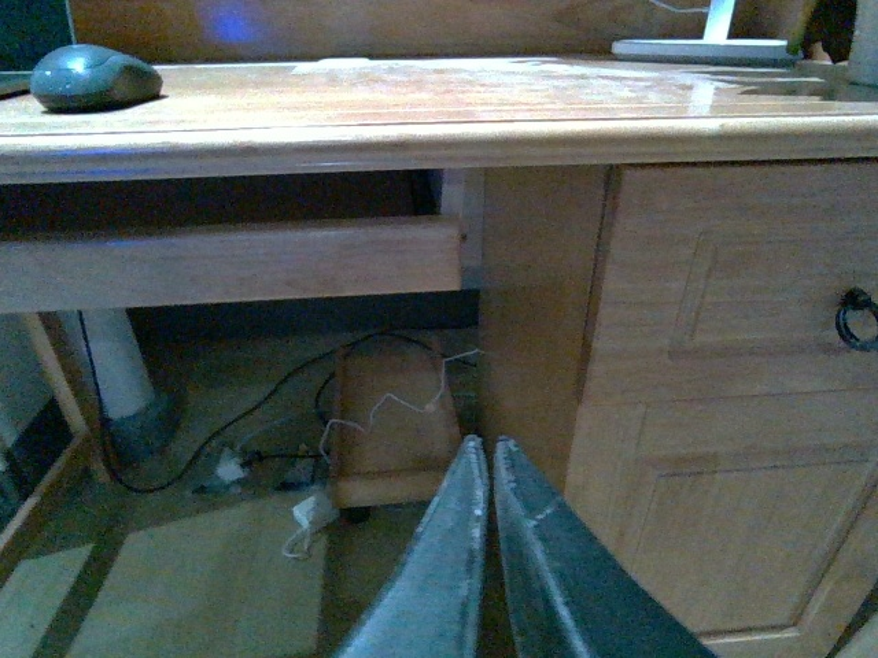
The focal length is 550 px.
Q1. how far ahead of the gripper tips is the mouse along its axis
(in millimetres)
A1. 326

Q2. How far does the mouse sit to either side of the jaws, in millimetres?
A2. 248 to the left

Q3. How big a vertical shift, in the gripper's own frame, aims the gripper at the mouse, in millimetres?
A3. 39 up

